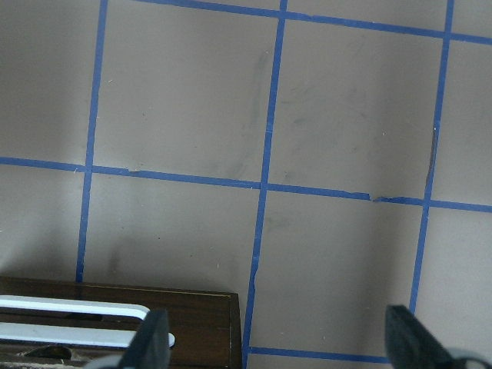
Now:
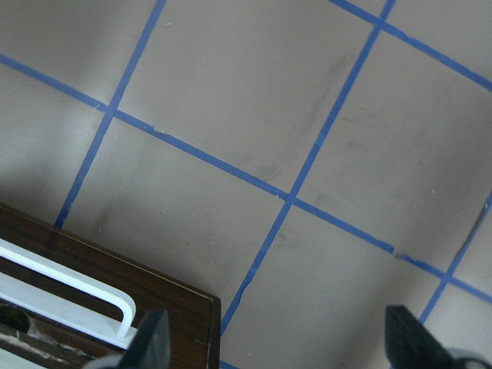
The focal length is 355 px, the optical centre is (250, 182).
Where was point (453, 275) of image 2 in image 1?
[432, 198]
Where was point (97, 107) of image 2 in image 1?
[76, 170]
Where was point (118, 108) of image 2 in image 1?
[93, 163]
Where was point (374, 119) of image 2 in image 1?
[308, 93]
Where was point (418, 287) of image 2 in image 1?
[405, 221]
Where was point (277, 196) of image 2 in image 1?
[251, 188]
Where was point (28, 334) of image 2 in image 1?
[71, 359]
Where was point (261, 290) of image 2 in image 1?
[269, 273]
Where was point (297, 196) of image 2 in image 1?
[269, 181]
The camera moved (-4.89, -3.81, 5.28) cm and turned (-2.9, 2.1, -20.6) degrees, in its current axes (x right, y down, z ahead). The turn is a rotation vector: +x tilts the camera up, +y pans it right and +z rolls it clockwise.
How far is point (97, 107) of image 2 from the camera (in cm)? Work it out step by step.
Match in image 1: (76, 170)
Lens distortion: small
Corrected for the turn = (76, 170) rotated by (2.9, -2.1, 20.6) degrees = (78, 87)
Parallax in y = 87 - 107 = -20 px
Pixels from centre = 87 - 182 = -95 px
Depth = (focal length * move down - pixels from centre * move ahead) / parallax = (355 * (-3.81) - (-95) * 5.28) / (-20) = (-1352.55 - (-501.6)) / (-20) = -850.95 / (-20) = 42.5 cm
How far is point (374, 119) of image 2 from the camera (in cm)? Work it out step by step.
Match in image 1: (308, 93)
Lens distortion: small
Corrected for the turn = (308, 93) rotated by (2.9, -2.1, 20.6) degrees = (327, 99)
Parallax in x = 327 - 374 = -47 px
Pixels from centre = 327 - 250 = 77 px
Depth = (focal length * move right - pixels from centre * move ahead) / parallax = (355 * (-4.89) - 77 * 5.28) / (-47) = (-1735.95 - 406.56) / (-47) = -2142.51 / (-47) = 45.6 cm
